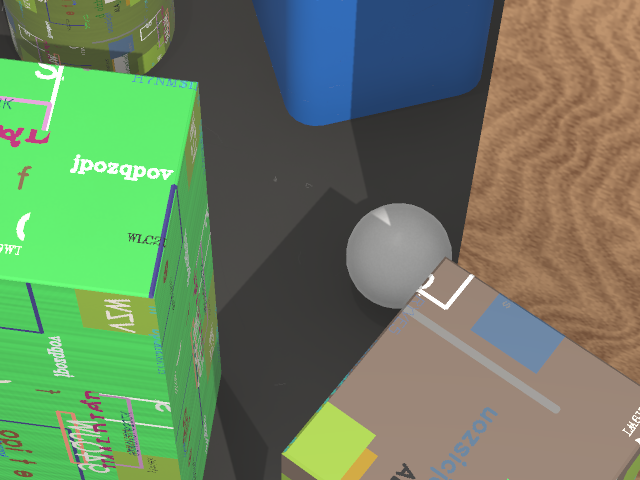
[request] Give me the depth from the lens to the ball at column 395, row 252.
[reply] 0.646m
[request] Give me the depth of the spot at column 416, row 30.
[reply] 0.677m
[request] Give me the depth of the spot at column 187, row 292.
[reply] 0.527m
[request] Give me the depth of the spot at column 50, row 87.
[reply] 0.489m
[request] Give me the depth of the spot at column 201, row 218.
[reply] 0.539m
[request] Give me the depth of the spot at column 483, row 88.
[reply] 0.729m
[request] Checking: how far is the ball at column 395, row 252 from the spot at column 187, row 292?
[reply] 0.138m
